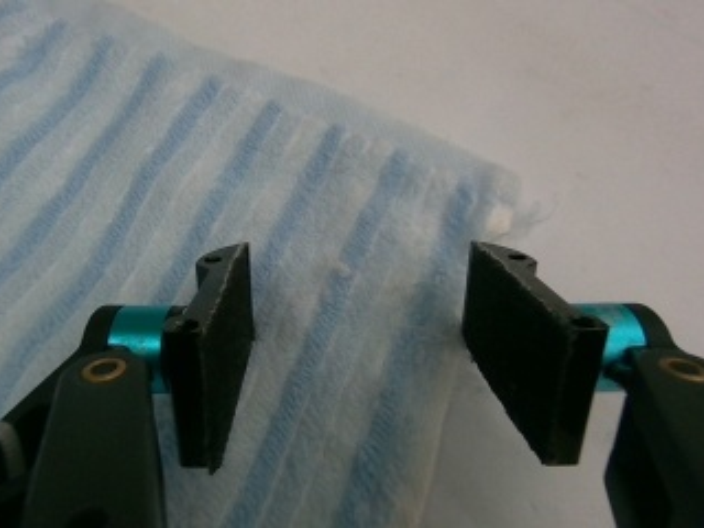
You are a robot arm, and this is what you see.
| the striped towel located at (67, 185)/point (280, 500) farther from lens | the striped towel located at (67, 185) |
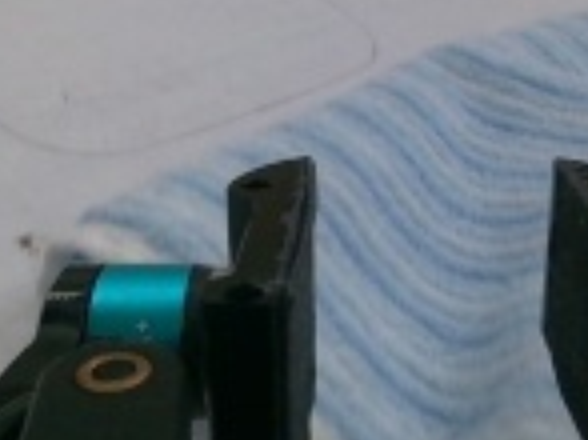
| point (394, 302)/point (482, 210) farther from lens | point (482, 210) |
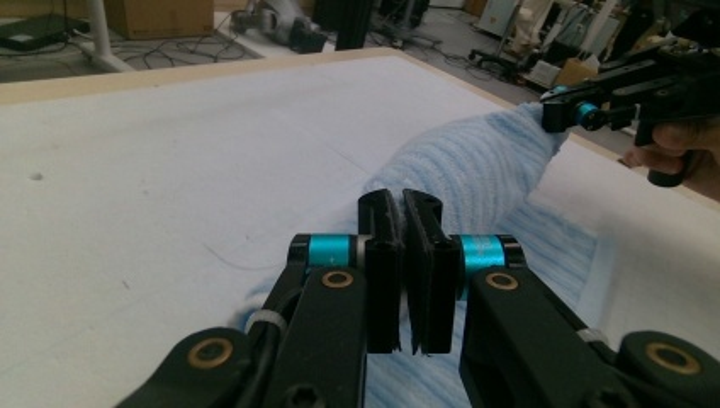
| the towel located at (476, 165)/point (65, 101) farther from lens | point (65, 101) |
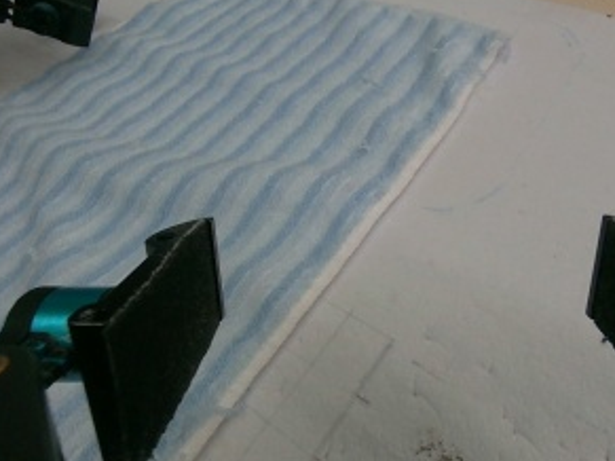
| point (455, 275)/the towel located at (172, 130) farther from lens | the towel located at (172, 130) |
